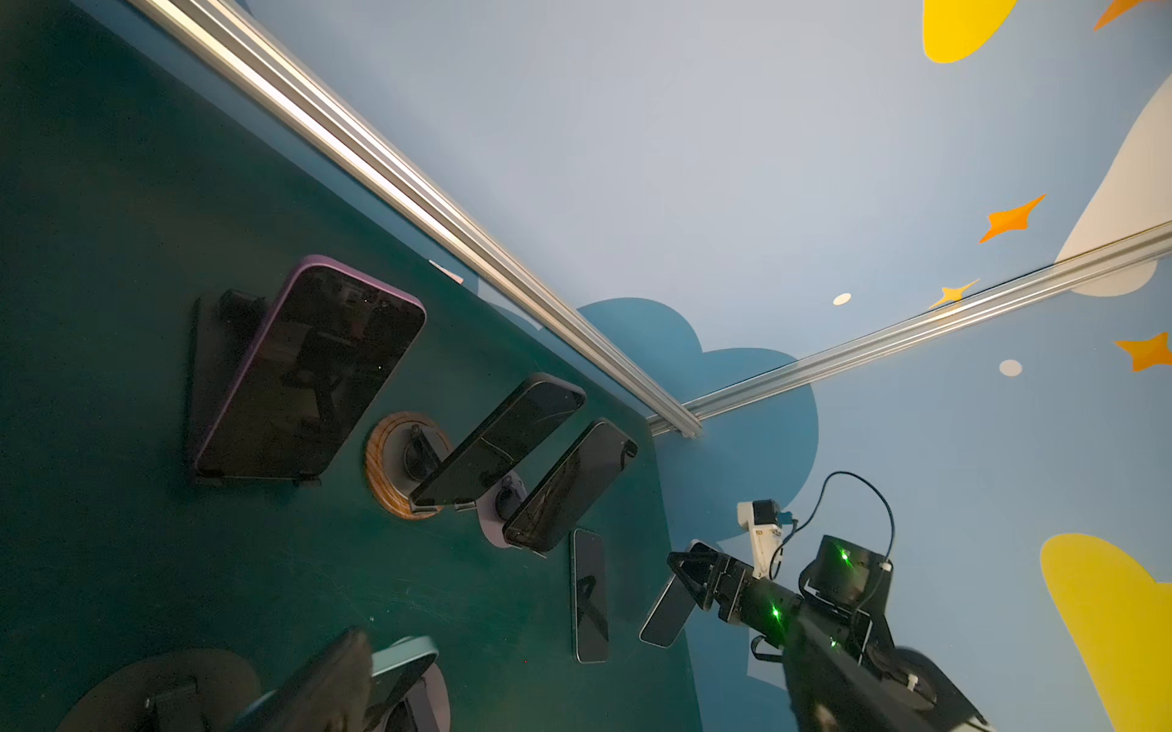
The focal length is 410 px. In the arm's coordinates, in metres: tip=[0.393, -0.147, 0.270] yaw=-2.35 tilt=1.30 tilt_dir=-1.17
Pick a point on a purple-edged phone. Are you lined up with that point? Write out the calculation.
Purple-edged phone: at (339, 326)
Where the gripper would land if lowered straight down: (178, 697)
Gap right in the picture ≈ -0.034 m (as if seen from straight overhead; perspective puts the point's pixel right of the landing spot)
Gap up in the picture ≈ 0.146 m
Picture right, in the arm's axes = (cos(yaw), sin(yaw)) = (cos(-2.35), sin(-2.35)) = (-0.703, -0.711)
Picture up, in the arm's axes = (-sin(yaw), cos(yaw)) = (0.711, -0.703)
Move = gap right * picture right + gap up * picture up = -0.034 * (-0.703, -0.711) + 0.146 * (0.711, -0.703) = (0.128, -0.078) m
Goal = tip + move = (0.393, -0.147) + (0.128, -0.078) = (0.521, -0.225) m
Distance to move = sqrt(0.128^2 + (-0.078)^2) = 0.150 m
Lined up (within 0.02 m)? 0.150 >= 0.02, so no
